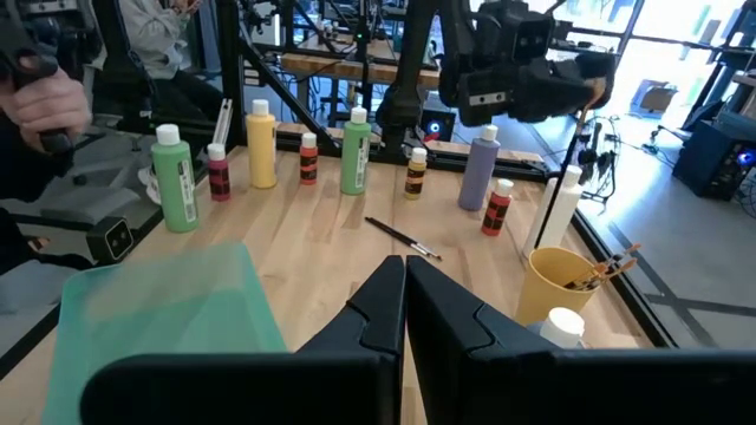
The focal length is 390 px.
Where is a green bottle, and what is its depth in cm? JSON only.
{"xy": [171, 157], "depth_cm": 53.5}
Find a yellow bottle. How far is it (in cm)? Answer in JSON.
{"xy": [261, 122], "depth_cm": 66.5}
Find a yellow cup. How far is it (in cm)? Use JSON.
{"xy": [558, 265], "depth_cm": 47.7}
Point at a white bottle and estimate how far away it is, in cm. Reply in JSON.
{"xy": [565, 206], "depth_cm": 56.5}
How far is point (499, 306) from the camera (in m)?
0.530
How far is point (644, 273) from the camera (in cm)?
201.9
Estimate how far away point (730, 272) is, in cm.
209.5
